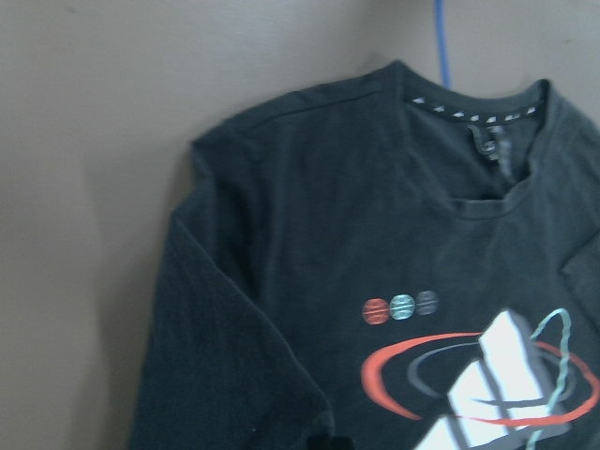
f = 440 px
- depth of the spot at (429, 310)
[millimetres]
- It's roughly 328 millimetres from the lens.
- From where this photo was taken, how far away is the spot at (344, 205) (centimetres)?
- Close to 30.4 centimetres.
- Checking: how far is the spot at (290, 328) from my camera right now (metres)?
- Its depth is about 0.272 metres.
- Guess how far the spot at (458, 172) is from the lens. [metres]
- Close to 0.357 metres.
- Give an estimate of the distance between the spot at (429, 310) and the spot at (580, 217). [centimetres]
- I'd say 21.0 centimetres.
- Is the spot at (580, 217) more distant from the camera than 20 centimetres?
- yes
